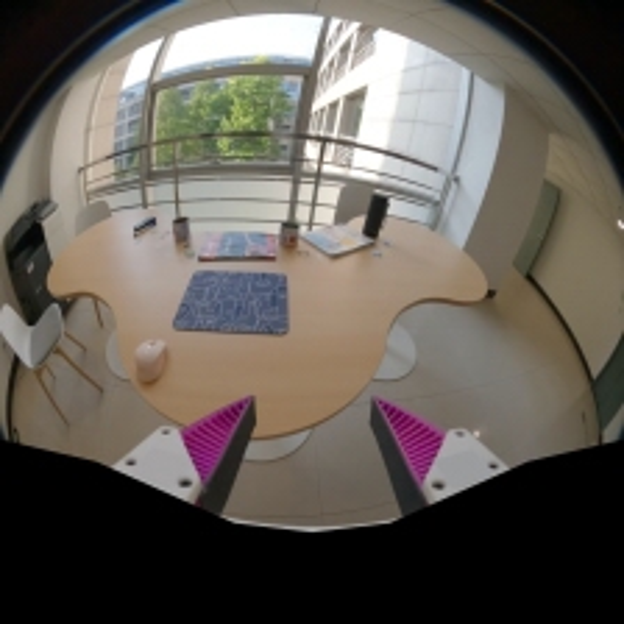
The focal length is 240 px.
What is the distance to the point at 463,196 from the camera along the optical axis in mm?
1858

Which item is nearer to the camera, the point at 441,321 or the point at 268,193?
the point at 441,321

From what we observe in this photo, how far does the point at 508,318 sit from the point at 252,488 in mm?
2910

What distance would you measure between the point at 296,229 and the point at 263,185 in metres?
1.454

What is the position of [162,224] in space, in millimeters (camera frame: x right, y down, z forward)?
(-721, -419, 959)

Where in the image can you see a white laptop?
(341, 238)

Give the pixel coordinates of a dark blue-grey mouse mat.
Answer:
[232,302]

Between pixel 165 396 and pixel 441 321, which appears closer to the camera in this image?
pixel 165 396

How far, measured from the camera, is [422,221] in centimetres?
240.4

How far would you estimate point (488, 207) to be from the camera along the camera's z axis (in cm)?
165.0

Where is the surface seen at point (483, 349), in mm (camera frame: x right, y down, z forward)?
(1473, 331, 1701)

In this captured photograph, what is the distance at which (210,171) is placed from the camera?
5.913 feet

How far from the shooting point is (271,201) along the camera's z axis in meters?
2.045

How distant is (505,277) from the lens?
2220 mm

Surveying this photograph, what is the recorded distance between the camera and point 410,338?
1.690m

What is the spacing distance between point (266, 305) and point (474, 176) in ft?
7.628

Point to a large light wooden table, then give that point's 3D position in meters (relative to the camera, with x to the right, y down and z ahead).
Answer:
(335, 321), at (0.062, 0.028, 0.647)

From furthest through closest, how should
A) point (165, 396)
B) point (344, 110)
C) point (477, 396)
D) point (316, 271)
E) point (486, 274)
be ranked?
point (486, 274) > point (344, 110) > point (477, 396) > point (316, 271) > point (165, 396)

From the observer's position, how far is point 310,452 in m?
1.037

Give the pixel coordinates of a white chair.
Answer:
(34, 341)

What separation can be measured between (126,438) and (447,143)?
3.671 metres

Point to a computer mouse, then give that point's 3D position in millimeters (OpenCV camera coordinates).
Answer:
(151, 357), at (-343, 100, 430)
